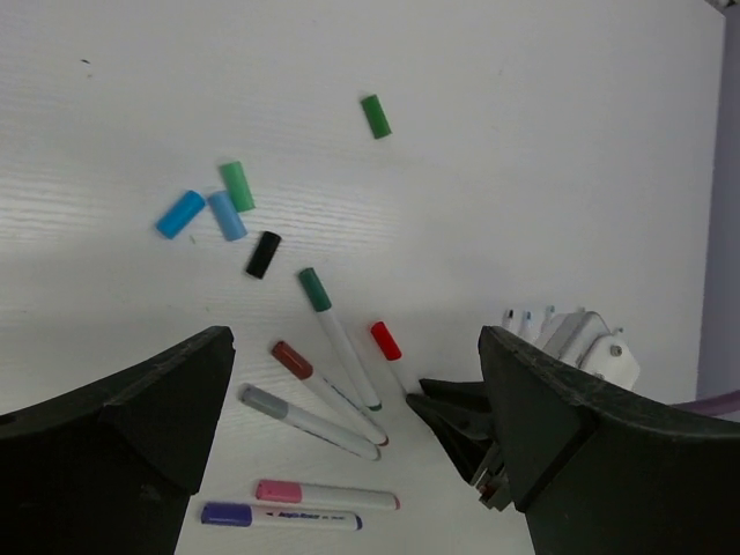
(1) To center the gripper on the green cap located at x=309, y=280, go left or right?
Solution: left
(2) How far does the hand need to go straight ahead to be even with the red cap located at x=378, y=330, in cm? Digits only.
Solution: 10.4
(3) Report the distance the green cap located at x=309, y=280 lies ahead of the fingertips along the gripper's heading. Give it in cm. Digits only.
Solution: 11.4
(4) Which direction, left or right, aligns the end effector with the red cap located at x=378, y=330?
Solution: right
